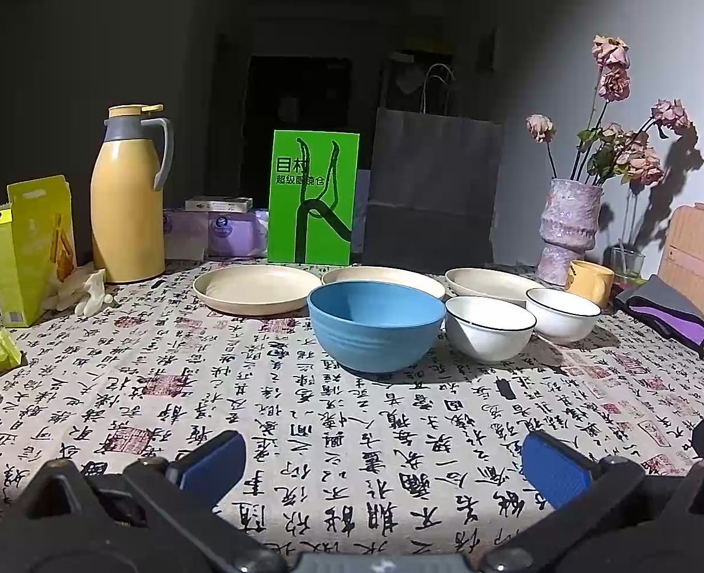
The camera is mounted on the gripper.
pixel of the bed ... Can't see any bed
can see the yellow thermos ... 1
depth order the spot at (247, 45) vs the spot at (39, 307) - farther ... The spot at (247, 45)
